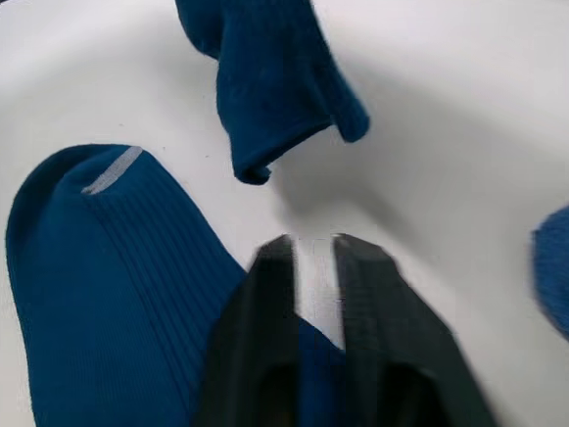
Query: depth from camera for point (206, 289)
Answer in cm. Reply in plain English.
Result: Close to 13.0 cm.
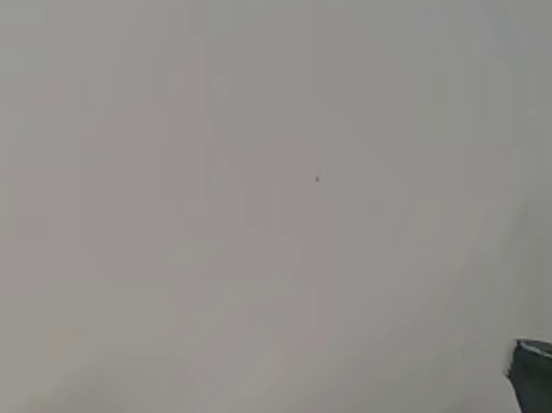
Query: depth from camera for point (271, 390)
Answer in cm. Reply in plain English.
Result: Close to 13.4 cm.
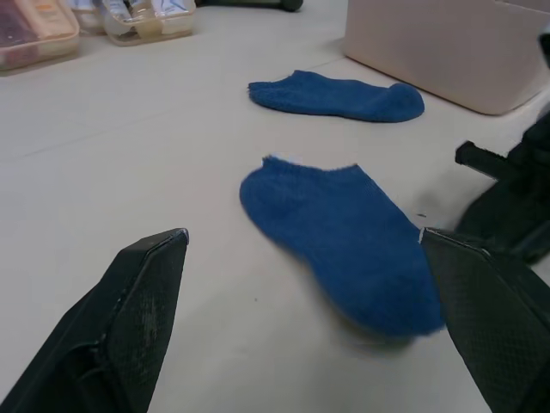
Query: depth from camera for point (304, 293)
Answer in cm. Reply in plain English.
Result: Close to 17.5 cm.
